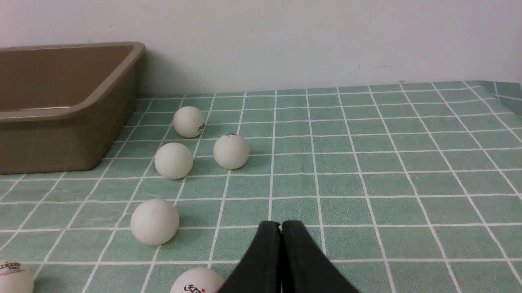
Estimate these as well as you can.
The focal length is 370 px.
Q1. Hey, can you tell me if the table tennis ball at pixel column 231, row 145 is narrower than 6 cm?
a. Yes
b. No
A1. a

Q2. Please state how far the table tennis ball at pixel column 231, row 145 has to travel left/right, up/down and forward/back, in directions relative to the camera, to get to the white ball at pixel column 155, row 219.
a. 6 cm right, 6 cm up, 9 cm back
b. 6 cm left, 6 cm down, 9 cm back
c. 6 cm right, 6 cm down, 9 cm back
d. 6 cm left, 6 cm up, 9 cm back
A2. b

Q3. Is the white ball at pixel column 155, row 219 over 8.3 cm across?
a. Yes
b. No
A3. b

